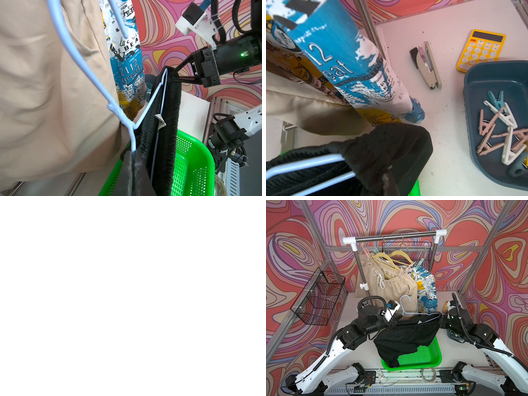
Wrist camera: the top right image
### Is it more than 20 cm from the camera to the dark-blue tray located at (474, 79)?
yes

### Please verify whether the lens is less than 60 cm from the yellow calculator located at (481, 50).
yes

### Verify: the stapler located at (427, 66) has smaller depth from the camera than point (449, 184).
no

### Can you tell how far point (329, 122) is from the camera in cm? Answer in a sentence.
It's roughly 24.9 cm from the lens.

